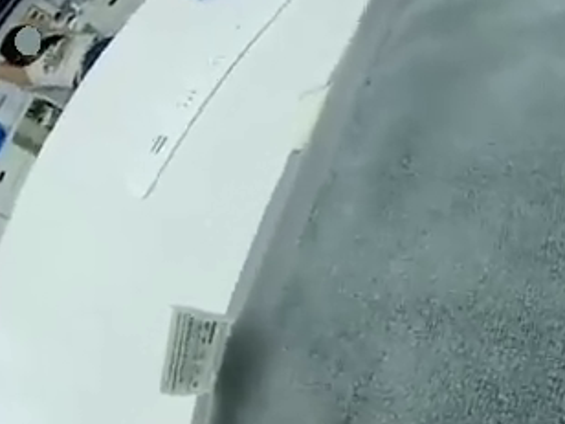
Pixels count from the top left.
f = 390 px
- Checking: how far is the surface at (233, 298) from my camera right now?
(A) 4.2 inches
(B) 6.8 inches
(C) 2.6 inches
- B
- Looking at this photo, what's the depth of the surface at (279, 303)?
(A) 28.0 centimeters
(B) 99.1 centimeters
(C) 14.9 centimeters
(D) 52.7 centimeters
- C
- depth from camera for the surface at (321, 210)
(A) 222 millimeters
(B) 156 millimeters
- B
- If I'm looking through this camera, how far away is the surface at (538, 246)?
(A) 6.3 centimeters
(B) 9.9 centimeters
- B
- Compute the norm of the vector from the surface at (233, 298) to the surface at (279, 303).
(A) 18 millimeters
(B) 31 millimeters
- B
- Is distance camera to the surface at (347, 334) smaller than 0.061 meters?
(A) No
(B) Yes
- A
